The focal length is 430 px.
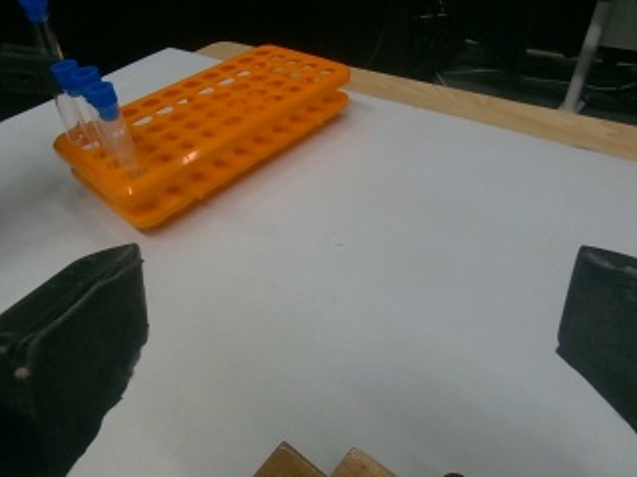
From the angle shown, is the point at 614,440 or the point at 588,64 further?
the point at 588,64

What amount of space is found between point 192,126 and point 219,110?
28 mm

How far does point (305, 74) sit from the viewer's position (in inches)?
15.70

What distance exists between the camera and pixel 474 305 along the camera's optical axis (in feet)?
0.837

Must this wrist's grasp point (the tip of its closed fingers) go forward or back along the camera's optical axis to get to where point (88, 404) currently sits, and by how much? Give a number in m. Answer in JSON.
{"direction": "back", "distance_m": 0.045}

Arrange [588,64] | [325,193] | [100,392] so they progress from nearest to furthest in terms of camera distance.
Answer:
[100,392] → [325,193] → [588,64]

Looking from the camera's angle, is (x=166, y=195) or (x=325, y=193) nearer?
(x=166, y=195)

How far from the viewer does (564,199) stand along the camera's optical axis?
31.6cm

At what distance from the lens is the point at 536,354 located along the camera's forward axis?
9.03 inches

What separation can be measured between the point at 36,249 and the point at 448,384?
30.4 centimetres

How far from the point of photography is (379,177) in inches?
13.87

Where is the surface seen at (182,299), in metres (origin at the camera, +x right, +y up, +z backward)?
(-0.087, -0.039, -0.275)

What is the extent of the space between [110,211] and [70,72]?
114 mm

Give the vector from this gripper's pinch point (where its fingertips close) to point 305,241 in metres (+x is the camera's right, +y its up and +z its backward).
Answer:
(-0.015, 0.004, -0.192)

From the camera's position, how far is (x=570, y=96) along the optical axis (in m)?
1.504

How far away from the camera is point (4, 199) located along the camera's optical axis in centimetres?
37.2

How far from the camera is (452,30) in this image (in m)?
1.866

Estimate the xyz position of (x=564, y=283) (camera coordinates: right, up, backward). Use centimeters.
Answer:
(14.7, -2.7, -26.1)

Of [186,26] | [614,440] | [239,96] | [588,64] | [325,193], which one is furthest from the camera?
[588,64]

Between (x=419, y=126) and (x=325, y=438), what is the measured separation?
29.7 centimetres

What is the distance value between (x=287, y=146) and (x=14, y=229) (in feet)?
0.776

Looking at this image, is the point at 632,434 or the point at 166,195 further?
the point at 166,195

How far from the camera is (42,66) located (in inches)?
10.94

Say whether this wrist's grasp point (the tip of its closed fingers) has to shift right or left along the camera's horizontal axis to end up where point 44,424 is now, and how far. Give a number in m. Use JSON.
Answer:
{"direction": "left", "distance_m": 0.044}

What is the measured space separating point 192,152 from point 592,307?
28.4cm

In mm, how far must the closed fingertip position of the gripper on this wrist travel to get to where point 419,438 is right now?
131

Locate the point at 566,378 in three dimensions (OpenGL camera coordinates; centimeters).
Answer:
(12.4, -7.0, -21.9)
